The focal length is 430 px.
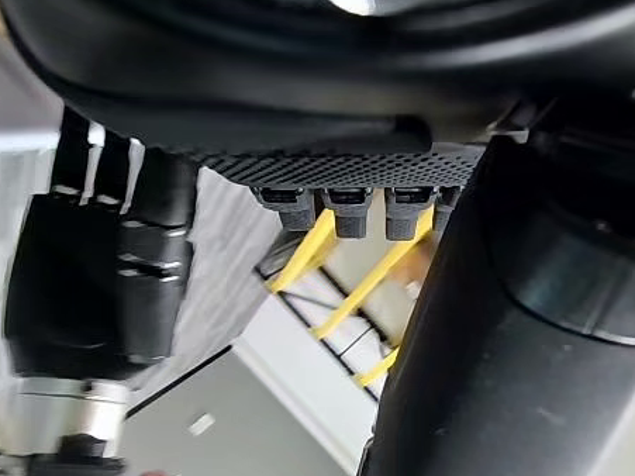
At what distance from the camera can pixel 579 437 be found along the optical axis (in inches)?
2.28

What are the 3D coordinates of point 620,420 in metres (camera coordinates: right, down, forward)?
(0.045, 0.027, 0.056)

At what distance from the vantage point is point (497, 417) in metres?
0.061

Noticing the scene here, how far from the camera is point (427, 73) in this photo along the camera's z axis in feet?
0.156

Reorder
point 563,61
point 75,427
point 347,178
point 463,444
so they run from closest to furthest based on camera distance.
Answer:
1. point 563,61
2. point 463,444
3. point 347,178
4. point 75,427

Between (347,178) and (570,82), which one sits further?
(347,178)

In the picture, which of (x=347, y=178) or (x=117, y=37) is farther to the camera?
(x=347, y=178)

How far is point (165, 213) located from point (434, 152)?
13.4cm

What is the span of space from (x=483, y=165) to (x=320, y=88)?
0.085ft

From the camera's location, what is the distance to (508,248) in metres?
0.053

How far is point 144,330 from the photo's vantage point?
215 millimetres

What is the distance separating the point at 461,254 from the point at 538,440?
0.032 metres

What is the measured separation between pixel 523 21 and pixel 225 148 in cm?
4.3

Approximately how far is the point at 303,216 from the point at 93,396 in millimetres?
170

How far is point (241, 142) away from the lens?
6.4 centimetres

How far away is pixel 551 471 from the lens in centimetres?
6.1

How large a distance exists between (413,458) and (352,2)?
0.070 m

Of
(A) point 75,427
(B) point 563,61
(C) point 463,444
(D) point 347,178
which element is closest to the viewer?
(B) point 563,61

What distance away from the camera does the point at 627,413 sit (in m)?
0.056

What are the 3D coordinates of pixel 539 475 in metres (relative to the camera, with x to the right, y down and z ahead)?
(0.036, 0.038, 0.062)

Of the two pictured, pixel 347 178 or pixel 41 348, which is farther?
pixel 41 348

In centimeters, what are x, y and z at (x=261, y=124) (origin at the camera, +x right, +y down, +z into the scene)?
(-0.7, -1.5, 5.9)

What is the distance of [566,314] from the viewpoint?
0.167 ft
